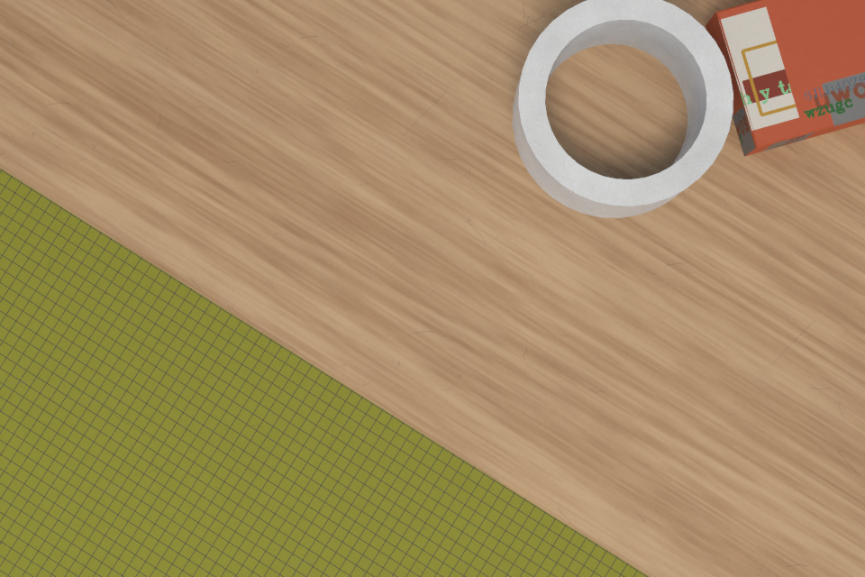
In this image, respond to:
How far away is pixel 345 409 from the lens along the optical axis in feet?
4.535

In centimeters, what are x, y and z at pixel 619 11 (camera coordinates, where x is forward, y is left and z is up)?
(65.4, -8.8, 13.1)

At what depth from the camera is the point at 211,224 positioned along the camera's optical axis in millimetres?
695

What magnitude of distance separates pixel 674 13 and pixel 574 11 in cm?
4.7

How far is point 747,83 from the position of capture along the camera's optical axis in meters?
0.672

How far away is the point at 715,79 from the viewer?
652 millimetres

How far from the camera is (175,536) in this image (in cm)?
137.4

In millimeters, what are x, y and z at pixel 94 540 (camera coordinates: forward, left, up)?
(1373, 335, -249)

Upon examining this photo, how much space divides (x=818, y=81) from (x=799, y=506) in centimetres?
20.9

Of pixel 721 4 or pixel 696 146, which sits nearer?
pixel 696 146

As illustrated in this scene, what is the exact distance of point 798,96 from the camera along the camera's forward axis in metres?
0.672

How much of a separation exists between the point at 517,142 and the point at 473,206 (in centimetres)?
3.8

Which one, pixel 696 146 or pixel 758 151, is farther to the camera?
pixel 758 151

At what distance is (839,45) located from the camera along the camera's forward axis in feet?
2.210

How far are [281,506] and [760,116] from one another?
82.5cm

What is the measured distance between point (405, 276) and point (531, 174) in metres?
0.081

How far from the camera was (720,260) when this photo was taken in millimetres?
695

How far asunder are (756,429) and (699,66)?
0.597 ft

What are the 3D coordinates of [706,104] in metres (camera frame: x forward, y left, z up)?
(0.652, -0.129, 0.087)

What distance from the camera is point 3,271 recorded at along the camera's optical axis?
4.562ft
